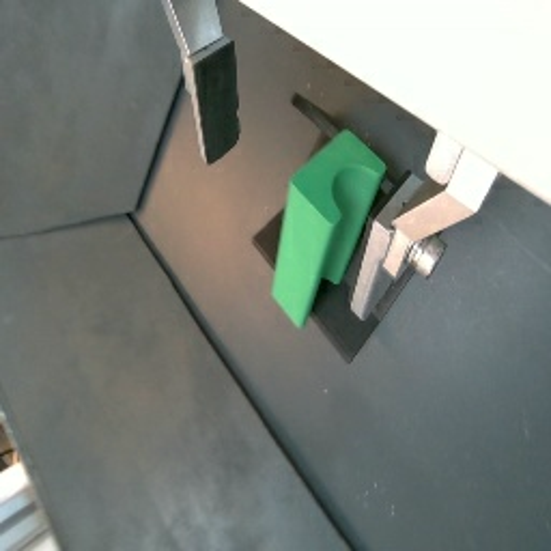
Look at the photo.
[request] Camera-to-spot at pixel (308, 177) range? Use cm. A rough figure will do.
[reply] 20 centimeters
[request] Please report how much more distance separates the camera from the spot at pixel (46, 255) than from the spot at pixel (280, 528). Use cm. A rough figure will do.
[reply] 10 centimeters
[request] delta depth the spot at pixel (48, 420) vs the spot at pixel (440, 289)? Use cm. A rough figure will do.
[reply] 9 centimeters
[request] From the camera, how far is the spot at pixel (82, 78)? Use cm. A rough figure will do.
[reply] 36 centimeters
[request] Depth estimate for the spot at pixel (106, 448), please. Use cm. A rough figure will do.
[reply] 35 centimeters
